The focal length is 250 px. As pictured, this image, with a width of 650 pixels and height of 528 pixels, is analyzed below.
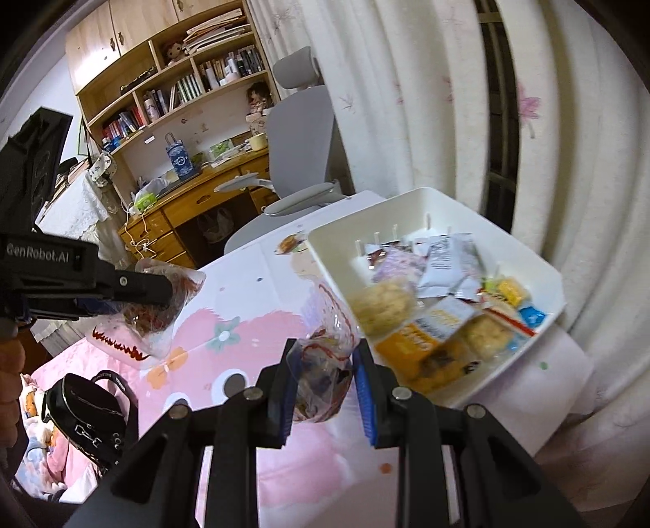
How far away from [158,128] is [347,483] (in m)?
2.032

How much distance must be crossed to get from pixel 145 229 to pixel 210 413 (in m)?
1.455

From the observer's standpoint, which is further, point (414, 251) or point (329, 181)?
point (329, 181)

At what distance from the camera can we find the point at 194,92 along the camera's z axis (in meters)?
1.111

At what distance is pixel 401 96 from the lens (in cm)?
39.4

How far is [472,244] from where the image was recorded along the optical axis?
364mm

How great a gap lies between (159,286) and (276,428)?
4.24 inches

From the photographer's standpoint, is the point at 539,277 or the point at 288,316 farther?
the point at 288,316

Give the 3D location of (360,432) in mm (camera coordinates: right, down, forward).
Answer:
(41, 189, 232)

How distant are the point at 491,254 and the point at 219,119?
1.793 metres

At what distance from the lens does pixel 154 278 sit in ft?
0.388

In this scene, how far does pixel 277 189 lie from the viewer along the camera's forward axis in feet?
3.683

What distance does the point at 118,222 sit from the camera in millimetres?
1191

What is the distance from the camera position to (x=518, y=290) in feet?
0.878

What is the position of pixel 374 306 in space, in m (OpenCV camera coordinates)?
(0.066, 0.057, 0.327)

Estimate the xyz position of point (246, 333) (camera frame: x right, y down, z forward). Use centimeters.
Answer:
(-13.0, 11.3, 39.0)

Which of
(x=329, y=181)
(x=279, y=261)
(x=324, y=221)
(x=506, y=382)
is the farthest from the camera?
(x=329, y=181)

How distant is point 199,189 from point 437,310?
1.310 meters

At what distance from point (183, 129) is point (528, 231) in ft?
6.310

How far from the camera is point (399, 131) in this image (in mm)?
449

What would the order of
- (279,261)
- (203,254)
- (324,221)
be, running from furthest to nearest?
(203,254)
(324,221)
(279,261)

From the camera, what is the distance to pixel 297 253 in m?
0.519

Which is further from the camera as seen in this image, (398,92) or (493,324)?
(398,92)
